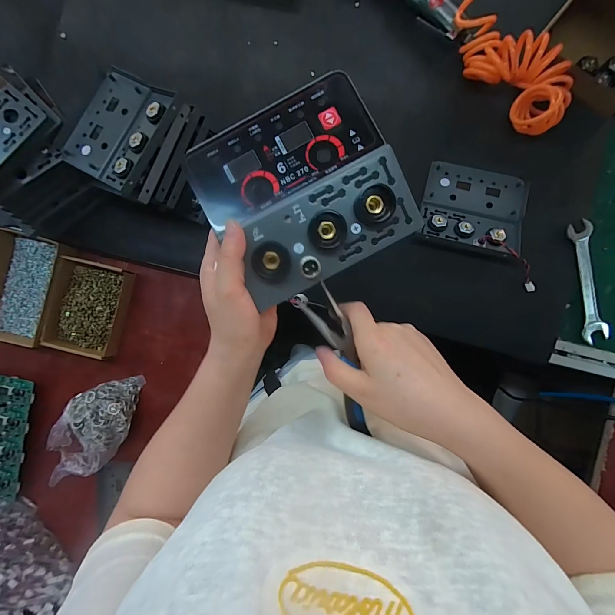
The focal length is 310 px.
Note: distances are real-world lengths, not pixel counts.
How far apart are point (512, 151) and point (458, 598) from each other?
1.937ft

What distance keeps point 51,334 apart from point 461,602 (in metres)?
0.74

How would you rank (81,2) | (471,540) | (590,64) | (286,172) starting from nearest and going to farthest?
(471,540)
(286,172)
(590,64)
(81,2)

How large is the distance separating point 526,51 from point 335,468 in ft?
2.05

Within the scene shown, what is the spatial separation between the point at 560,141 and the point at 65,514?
1.15 meters

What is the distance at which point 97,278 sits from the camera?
0.61m

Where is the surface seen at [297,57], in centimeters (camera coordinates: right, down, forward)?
(-1.7, -44.7, 54.9)

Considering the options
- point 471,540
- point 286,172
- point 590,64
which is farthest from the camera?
point 590,64

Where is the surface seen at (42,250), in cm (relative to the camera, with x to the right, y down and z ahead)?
(-53.2, -11.4, 61.6)

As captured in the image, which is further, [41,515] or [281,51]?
[41,515]

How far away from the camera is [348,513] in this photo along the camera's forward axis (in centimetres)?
18.5

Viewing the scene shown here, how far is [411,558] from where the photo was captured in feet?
0.55

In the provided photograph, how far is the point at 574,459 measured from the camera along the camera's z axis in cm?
77.7

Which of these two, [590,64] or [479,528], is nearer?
[479,528]

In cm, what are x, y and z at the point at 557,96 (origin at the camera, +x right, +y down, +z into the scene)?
(35.7, -30.2, 43.9)

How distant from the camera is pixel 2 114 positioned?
43.2cm

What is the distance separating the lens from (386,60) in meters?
0.54

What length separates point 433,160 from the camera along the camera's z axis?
0.52 meters

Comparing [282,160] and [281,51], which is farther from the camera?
[281,51]

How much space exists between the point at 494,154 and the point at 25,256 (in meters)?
0.90

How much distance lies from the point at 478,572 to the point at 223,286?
231mm

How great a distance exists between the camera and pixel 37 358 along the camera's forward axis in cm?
61.6

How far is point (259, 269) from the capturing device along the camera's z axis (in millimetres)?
244
